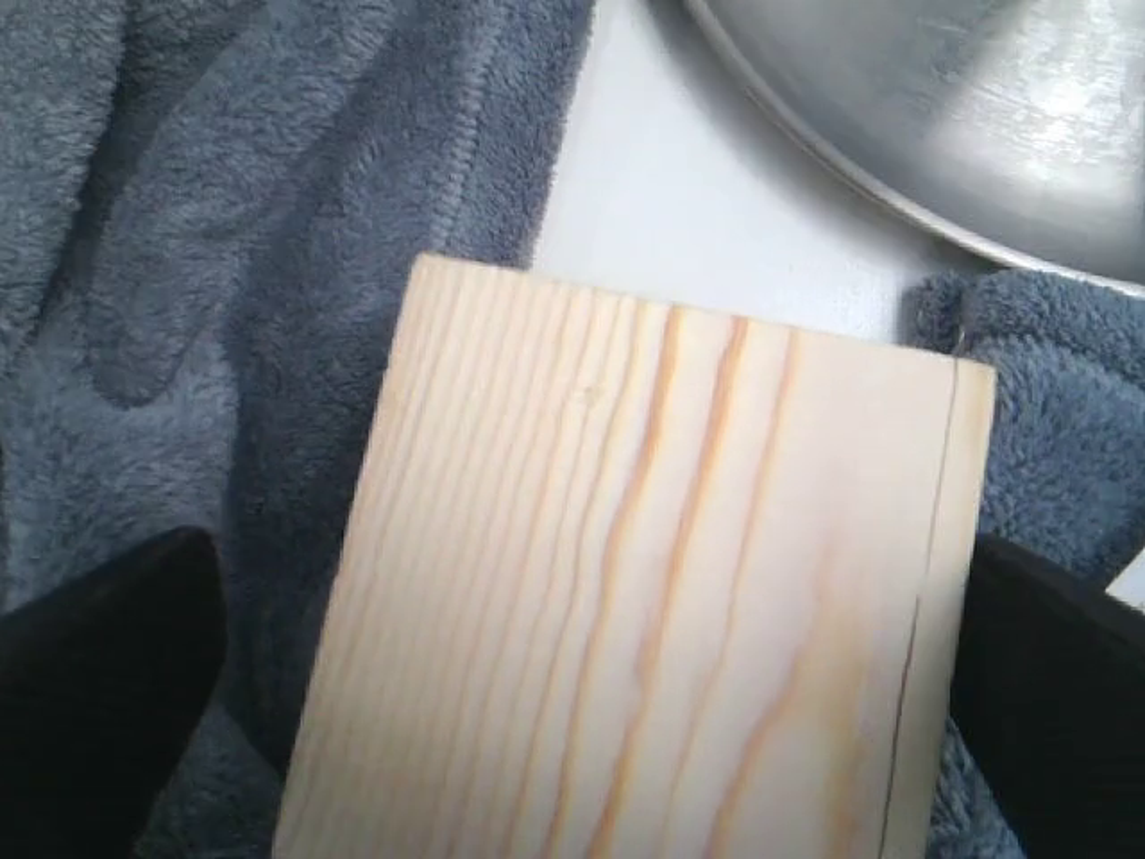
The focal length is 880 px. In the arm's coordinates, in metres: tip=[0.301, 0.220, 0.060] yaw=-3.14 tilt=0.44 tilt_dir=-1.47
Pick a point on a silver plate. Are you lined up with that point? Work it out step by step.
Silver plate: at (988, 117)
Going straight down, the gripper lands at: (583, 641)
Error right in the picture ≈ 0.090 m
Error up in the picture ≈ 0.105 m
Picture right, in the arm's axes = (cos(yaw), sin(yaw)) = (cos(-3.14), sin(-3.14)) = (-1.000, -0.002)
Picture up, in the arm's axes = (-sin(yaw), cos(yaw)) = (0.002, -1.000)
Move = error right × picture right + error up × picture up = 0.090 × (-1.000, -0.002) + 0.105 × (0.002, -1.000) = (-0.090, -0.105) m
New position = tip + move = (0.301, 0.220) + (-0.090, -0.105) = (0.211, 0.115) m
Length of the move = √((-0.090)² + (-0.105)²) = 0.138 m
Lined up (within 0.02 m)? 0.138 ≥ 0.02, so no
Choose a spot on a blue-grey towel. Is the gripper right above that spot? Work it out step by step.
Blue-grey towel: at (1063, 340)
Going straight down, the gripper lands at: (583, 641)
Error right in the picture ≈ 0.086 m
Error up in the picture ≈ 0.048 m
Picture right, in the arm's axes = (cos(yaw), sin(yaw)) = (cos(-3.14), sin(-3.14)) = (-1.000, -0.002)
Picture up, in the arm's axes = (-sin(yaw), cos(yaw)) = (0.002, -1.000)
Move = error right × picture right + error up × picture up = 0.086 × (-1.000, -0.002) + 0.048 × (0.002, -1.000) = (-0.086, -0.048) m
New position = tip + move = (0.301, 0.220) + (-0.086, -0.048) = (0.215, 0.172) m
Length of the move = √((-0.086)² + (-0.048)²) = 0.098 m
Lined up (within 0.02 m)? 0.098 ≥ 0.02, so no
